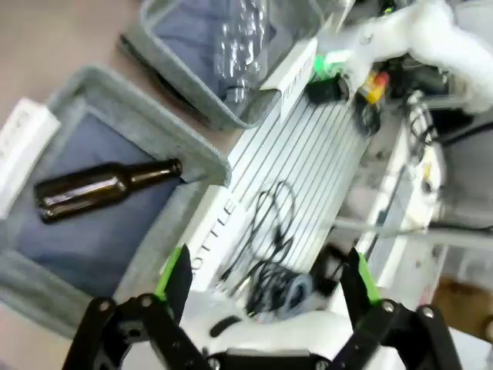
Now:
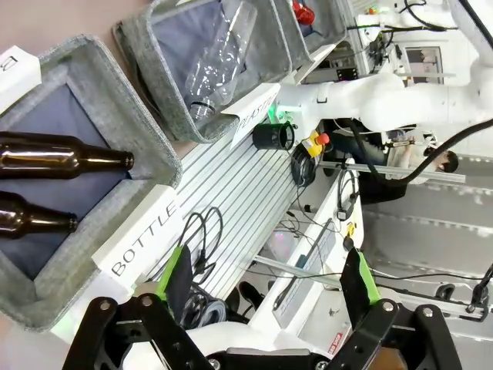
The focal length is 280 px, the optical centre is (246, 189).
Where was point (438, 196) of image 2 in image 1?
out of view
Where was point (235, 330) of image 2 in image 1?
[314, 319]
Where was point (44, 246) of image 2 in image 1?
[112, 271]
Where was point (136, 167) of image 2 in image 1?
[187, 170]
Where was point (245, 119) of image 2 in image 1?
[287, 89]
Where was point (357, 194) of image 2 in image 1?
[426, 133]
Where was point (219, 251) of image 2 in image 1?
[295, 224]
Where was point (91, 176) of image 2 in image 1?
[144, 192]
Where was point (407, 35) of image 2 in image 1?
out of view
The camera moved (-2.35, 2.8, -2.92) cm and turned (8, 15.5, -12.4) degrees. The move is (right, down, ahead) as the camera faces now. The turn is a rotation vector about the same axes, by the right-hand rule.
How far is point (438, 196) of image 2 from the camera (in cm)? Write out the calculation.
Same point in image 1: out of view, so can't triangulate
Estimated depth ≈ 256.4 cm
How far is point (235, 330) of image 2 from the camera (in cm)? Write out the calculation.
Same point in image 1: (314, 319)
Lens distortion: too large to triangulate
Estimated depth ≈ 30.6 cm
